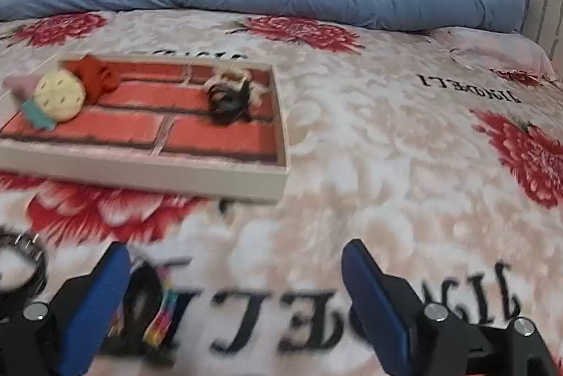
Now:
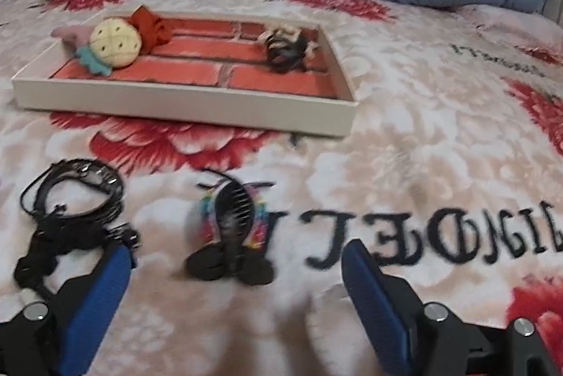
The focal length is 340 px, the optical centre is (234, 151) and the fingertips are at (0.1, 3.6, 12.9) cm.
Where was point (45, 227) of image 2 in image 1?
out of view
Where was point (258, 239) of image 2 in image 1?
[159, 328]
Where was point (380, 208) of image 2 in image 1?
[302, 286]
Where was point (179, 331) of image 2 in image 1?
out of view
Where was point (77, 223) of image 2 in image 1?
[5, 298]
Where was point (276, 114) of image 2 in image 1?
[203, 182]
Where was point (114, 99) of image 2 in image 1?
[49, 164]
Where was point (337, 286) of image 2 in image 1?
[237, 375]
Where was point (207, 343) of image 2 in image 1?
out of view
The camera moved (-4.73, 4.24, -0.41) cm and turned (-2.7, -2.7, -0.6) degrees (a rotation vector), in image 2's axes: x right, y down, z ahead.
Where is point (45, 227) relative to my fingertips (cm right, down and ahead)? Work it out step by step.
Match in image 1: out of view, so can't triangulate
Depth by eye: about 17.9 cm
Right of the camera: about -11.4 cm
Down from the camera: about 4.6 cm
Offset = (right, down, depth) - fingertips = (-11.4, 4.6, 17.9) - (0.1, 3.6, 12.9) = (-11.5, 1.0, 5.0) cm
Would the fingertips close on that exact spot? no
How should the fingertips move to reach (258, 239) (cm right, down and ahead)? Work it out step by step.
Match in image 1: (159, 328)
Lens distortion: too large to triangulate
Depth by eye: about 18.3 cm
Right of the camera: about 1.4 cm
Down from the camera: about 4.9 cm
Offset = (right, down, depth) - fingertips = (1.4, 4.9, 18.3) - (0.1, 3.6, 12.9) = (1.3, 1.3, 5.4) cm
Would the fingertips close on that exact spot? no
